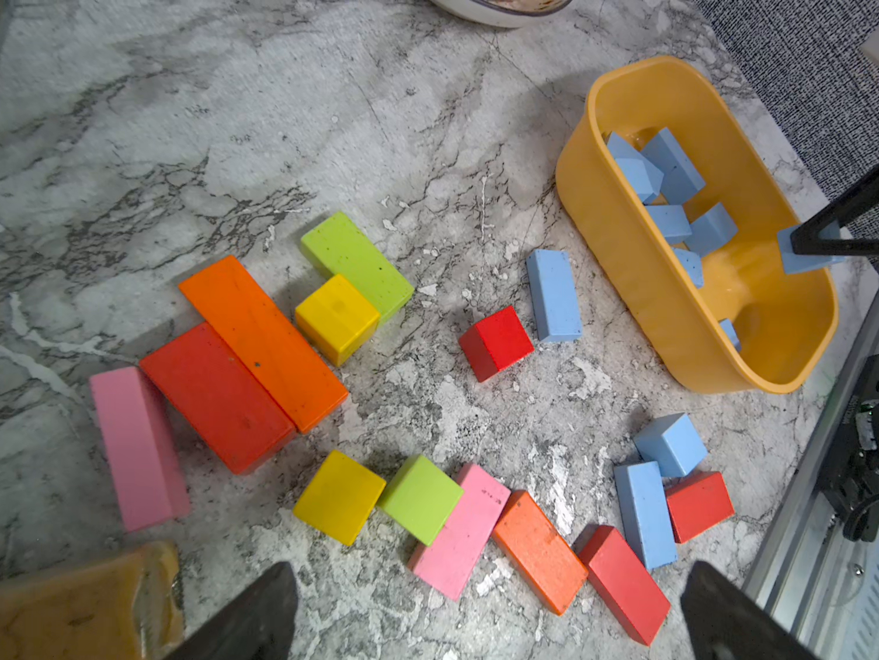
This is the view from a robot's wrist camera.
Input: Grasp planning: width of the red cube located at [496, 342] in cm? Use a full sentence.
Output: The red cube located at [496, 342] has a width of 3.7 cm.
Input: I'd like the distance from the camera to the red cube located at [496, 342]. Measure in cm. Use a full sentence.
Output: From the look of it, the red cube located at [496, 342] is 22.2 cm from the camera.
